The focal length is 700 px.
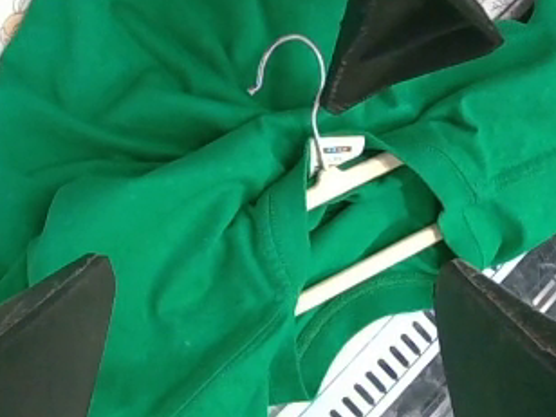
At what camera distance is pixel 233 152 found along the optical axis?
0.37 metres

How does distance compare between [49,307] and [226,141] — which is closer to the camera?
[49,307]

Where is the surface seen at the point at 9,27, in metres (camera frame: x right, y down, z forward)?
(-0.150, -0.101, 0.390)

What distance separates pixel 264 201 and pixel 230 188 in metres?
0.02

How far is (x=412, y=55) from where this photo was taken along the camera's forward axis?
0.28 m

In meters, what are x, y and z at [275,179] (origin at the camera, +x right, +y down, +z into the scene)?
(-0.001, -0.016, 0.392)

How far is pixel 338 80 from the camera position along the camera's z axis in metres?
0.29

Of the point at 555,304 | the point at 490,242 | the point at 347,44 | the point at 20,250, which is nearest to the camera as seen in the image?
the point at 347,44

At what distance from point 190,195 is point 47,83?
0.10 meters

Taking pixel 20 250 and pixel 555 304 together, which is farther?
pixel 555 304

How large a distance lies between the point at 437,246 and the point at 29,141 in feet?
0.82

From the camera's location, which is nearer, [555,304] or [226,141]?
[226,141]

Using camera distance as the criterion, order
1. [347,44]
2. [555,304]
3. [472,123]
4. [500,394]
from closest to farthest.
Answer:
1. [500,394]
2. [347,44]
3. [472,123]
4. [555,304]

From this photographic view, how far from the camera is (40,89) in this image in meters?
0.38

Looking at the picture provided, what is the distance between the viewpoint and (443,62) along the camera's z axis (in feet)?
0.94

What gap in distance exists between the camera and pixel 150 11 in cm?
39.8

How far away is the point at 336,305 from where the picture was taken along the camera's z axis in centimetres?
43.0

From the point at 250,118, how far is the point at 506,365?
0.30 meters

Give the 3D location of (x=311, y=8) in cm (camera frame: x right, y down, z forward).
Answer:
(2.0, -12.1, 41.8)

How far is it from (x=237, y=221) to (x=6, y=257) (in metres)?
0.12

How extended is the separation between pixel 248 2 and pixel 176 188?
0.13m

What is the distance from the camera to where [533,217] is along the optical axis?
447 millimetres

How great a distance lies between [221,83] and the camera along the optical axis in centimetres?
40.3
